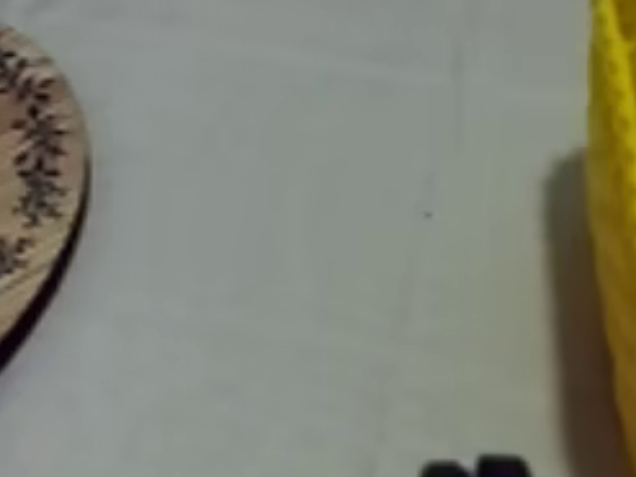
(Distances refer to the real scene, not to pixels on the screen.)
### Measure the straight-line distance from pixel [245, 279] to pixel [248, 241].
2.1 centimeters

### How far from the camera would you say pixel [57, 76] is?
44.0 centimeters

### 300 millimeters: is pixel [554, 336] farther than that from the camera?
Yes

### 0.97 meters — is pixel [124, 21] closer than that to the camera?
Yes

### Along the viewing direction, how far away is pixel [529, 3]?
53.4 centimeters

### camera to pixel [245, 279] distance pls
37.2 centimeters

